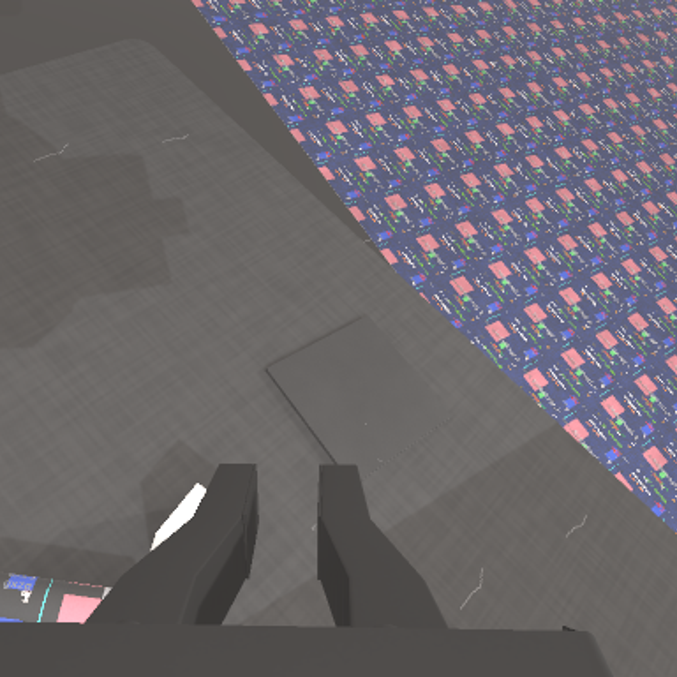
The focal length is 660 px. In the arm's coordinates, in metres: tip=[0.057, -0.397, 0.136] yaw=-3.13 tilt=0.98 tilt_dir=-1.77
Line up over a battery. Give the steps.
Battery: at (18, 598)
Spot straight below the gripper: (190, 624)
Offset right in the picture ≈ -0.067 m
Offset up in the picture ≈ 0.001 m
Picture right, in the arm's axes = (cos(yaw), sin(yaw)) = (cos(-3.13), sin(-3.13)) = (-1.000, -0.012)
Picture up, in the arm's axes = (-sin(yaw), cos(yaw)) = (0.012, -1.000)
Move = offset right * picture right + offset up * picture up = -0.067 * (-1.000, -0.012) + 0.001 * (0.012, -1.000) = (0.067, 0.000) m
New position = tip + move = (0.057, -0.397) + (0.067, 0.000) = (0.124, -0.397) m
Distance to move = sqrt(0.067^2 + 0.000^2) = 0.067 m
Lined up already (within 0.02 m)? 0.067 >= 0.02, so no
